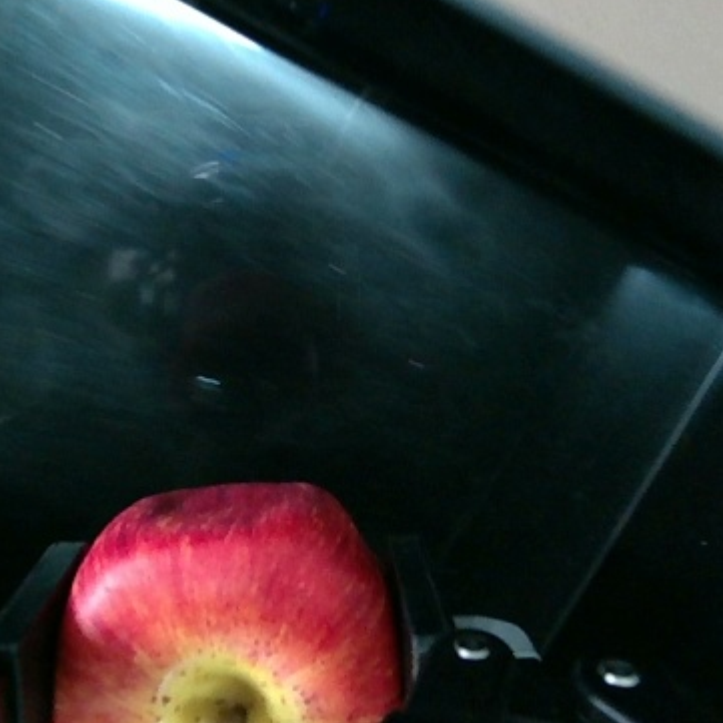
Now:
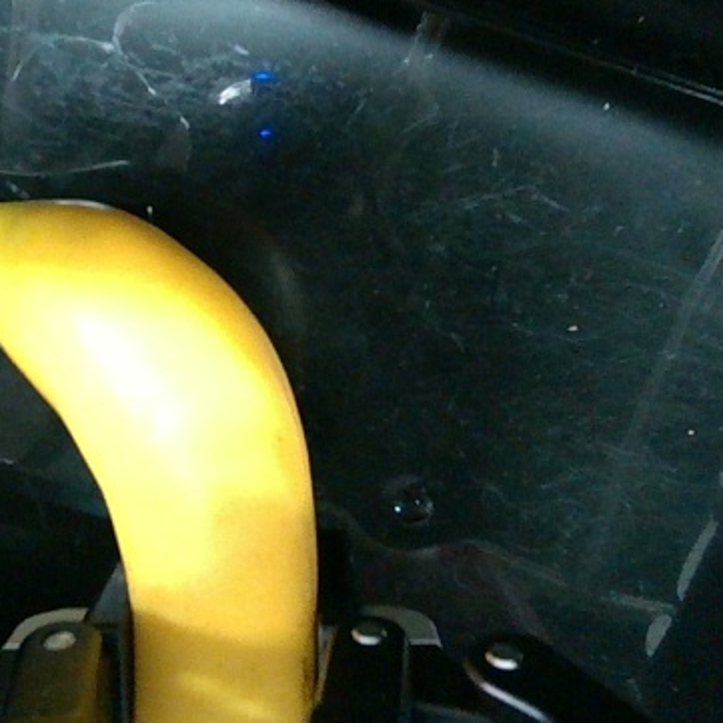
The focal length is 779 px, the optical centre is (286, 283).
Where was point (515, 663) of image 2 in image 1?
on the gripper
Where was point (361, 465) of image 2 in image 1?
[115, 425]
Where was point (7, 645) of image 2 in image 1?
on the gripper
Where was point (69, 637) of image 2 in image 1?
on the gripper
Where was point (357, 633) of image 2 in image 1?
on the gripper
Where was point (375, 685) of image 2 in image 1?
on the gripper
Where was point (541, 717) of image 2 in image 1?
on the gripper
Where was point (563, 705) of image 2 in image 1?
on the gripper
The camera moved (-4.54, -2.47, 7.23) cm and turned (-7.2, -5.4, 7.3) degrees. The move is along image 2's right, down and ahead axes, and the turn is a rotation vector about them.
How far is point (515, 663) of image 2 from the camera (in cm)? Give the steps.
Same point in image 1: it moves with the camera, so can't triangulate
Depth ≈ 10.6 cm
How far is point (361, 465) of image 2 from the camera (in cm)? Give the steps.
Same point in image 1: (115, 425)
Lens distortion: small
With the camera's turn undone = (115, 425) rotated by (7.2, 5.4, -7.3) degrees = (205, 340)
Disparity in x = 205 − 361 = -156 px
Pixels from centre = 205 − 286 = -81 px
Depth = (focal length × move right − pixels from centre × move ahead) ÷ disparity = (779 × (-4.54) − (-81) × 7.23) ÷ (-156) = (-3536.66 − (-585.63)) ÷ (-156) = -2951.03 ÷ (-156) = 18.9 cm
